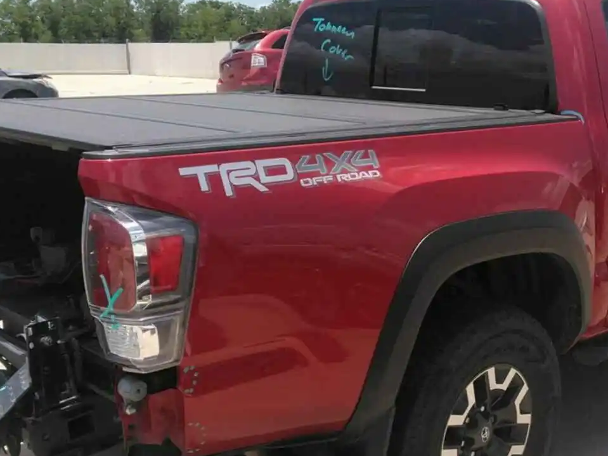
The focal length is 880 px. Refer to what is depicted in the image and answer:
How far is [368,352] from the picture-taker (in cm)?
263

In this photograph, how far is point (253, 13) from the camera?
68.0 metres

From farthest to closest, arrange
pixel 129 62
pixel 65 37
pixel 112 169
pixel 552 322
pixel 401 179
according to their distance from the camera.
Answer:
pixel 65 37, pixel 129 62, pixel 552 322, pixel 401 179, pixel 112 169

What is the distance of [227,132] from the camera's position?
8.74ft

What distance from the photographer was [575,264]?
3.26 m

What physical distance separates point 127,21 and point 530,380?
222 ft

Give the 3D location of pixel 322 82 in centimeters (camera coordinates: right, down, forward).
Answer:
(10, -74, 455)

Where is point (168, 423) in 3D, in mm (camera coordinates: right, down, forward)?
(-363, 527, 2370)

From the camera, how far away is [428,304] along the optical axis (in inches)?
109

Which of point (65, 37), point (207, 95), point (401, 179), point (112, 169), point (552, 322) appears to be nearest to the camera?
point (112, 169)

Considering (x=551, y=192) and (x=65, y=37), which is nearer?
(x=551, y=192)

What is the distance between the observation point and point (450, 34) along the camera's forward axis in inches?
151

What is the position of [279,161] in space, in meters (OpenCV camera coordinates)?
(-0.06, -0.18, 2.44)

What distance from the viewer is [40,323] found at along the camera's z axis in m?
2.55

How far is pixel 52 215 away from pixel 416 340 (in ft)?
6.23

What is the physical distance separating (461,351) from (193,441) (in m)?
1.02

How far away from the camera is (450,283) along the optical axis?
10.2ft

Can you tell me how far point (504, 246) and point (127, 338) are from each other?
1.36 m

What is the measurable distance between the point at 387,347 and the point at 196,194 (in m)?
0.79

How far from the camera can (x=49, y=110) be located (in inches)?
141

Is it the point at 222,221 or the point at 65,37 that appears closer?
the point at 222,221

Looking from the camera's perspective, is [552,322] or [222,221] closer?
[222,221]

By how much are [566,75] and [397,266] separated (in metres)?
1.27
